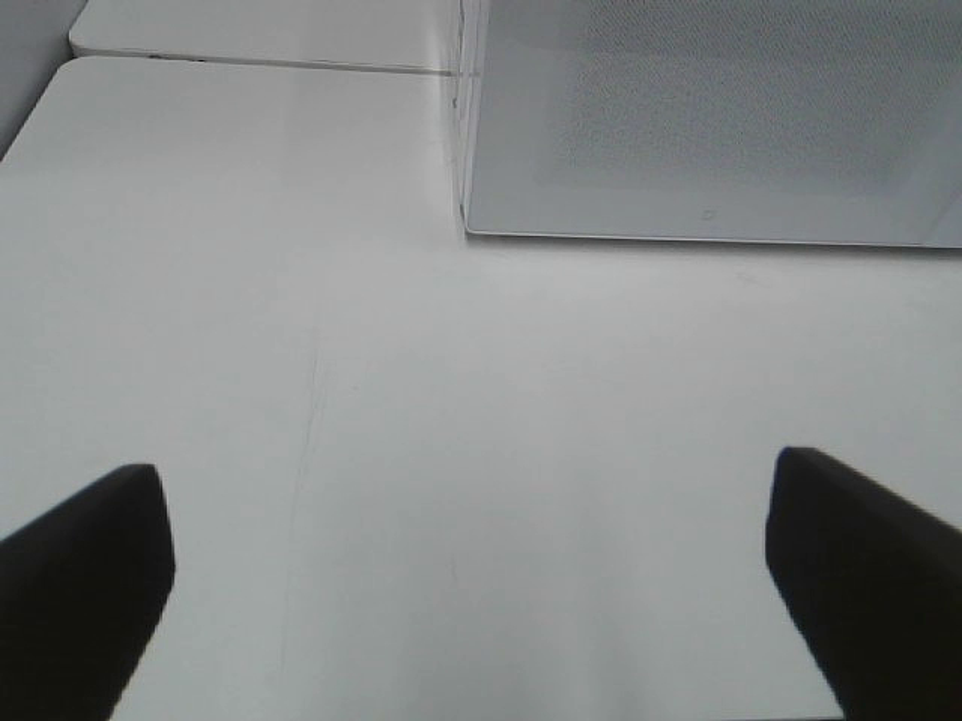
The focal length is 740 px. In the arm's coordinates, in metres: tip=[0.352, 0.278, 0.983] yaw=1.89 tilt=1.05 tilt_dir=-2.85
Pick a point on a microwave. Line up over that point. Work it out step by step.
Microwave: pixel (707, 122)
Spot straight below the gripper: below the image
Error right in the image ≈ 0.159 m
Error up in the image ≈ 0.354 m
Image right, in the arm's axes = (cos(yaw), sin(yaw)) = (cos(1.89), sin(1.89)) = (-0.314, 0.949)
Image up, in the arm's axes = (-sin(yaw), cos(yaw)) = (-0.949, -0.314)
Move = error right · image right + error up · image up = 0.159 · (-0.314, 0.949) + 0.354 · (-0.949, -0.314) = (-0.386, 0.040) m
New position = tip + move = (0.352, 0.278) + (-0.386, 0.040) = (-0.034, 0.318) m
Distance to move = √((-0.386)² + 0.040²) = 0.388 m
Lined up before moving (within 0.02 m)? 0.388 ≥ 0.02, so no
